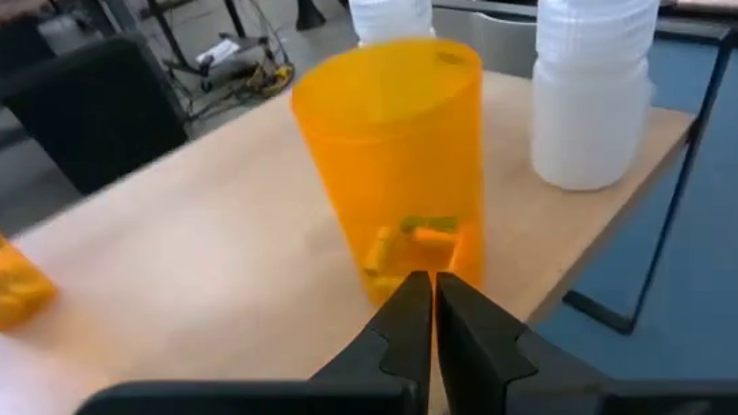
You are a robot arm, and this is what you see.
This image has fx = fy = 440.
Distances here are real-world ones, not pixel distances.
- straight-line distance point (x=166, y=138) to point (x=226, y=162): 2414 mm
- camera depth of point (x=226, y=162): 213 mm
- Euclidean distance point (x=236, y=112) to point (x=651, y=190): 2690 mm
